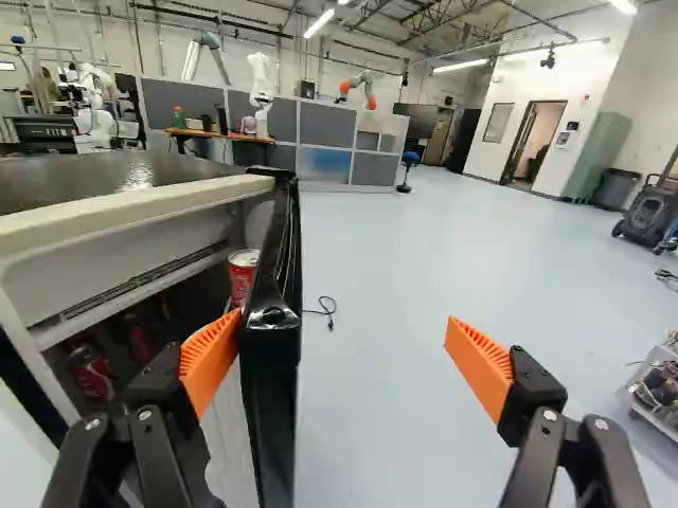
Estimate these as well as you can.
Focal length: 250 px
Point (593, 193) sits 5.44 m from the camera.
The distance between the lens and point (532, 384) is 0.11 m.
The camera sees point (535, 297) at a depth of 1.87 m.
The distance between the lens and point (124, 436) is 0.10 m.
